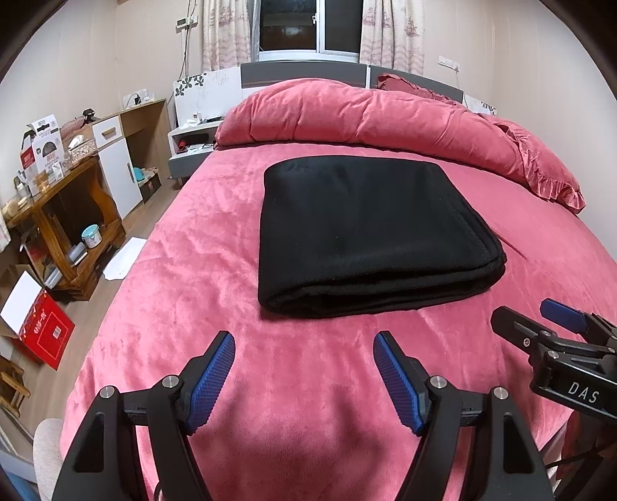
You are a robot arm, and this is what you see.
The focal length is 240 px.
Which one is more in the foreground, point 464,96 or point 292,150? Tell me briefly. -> Point 292,150 is in front.
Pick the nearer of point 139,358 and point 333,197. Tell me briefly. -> point 139,358
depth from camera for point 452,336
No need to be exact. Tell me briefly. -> Somewhere near 20 centimetres.
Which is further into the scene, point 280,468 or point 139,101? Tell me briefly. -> The farther one is point 139,101.
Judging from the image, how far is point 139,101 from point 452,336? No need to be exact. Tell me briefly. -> My estimate is 230 centimetres.
